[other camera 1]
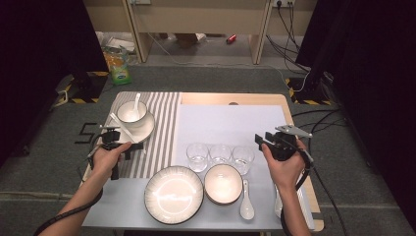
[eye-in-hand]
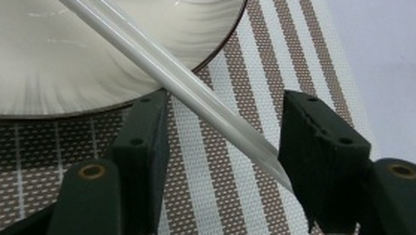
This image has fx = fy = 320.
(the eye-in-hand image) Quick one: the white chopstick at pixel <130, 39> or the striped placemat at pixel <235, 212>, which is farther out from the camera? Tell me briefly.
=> The striped placemat, I'd say.
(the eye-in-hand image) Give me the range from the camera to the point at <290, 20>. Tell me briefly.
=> 0.195 m from the camera.
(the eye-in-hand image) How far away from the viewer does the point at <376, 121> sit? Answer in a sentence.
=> It's 0.207 m away.
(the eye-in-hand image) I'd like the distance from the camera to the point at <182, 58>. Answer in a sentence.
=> I'd estimate 0.117 m.
